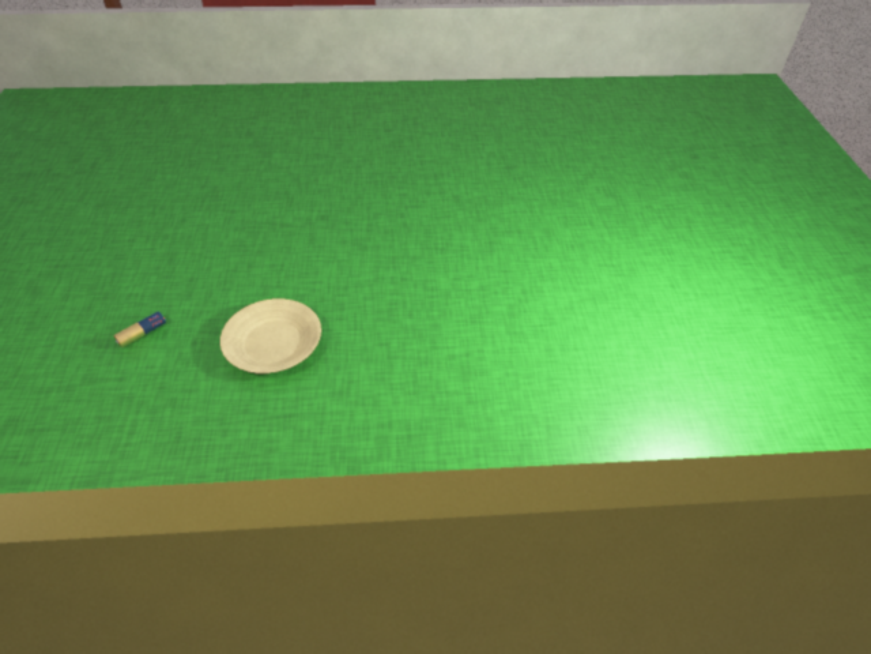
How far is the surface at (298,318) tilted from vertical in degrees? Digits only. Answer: 62
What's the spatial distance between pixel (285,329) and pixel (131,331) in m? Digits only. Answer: 0.217
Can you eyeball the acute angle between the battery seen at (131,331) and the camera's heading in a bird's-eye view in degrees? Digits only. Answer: 44
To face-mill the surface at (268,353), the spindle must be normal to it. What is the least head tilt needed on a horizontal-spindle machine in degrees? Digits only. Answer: 90
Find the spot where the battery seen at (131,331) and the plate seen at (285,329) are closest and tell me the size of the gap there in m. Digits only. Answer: 0.096
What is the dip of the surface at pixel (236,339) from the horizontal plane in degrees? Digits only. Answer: 29
